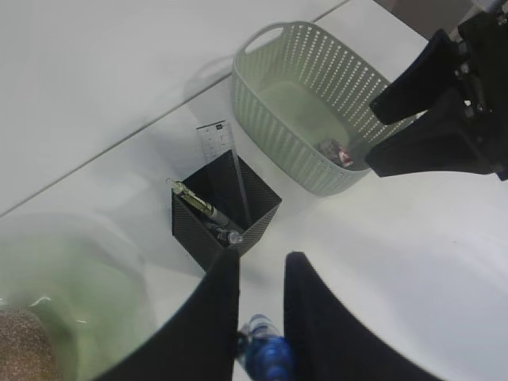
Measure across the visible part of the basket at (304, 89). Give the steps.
Physical span ≈ 17.3 cm
Opposite edges: (267, 154), (353, 52)
Span in pixels = √((353 − 267)² + (154 − 52)²) = 133 px
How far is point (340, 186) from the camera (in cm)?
44.5
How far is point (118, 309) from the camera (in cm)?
36.0
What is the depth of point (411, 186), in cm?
53.1
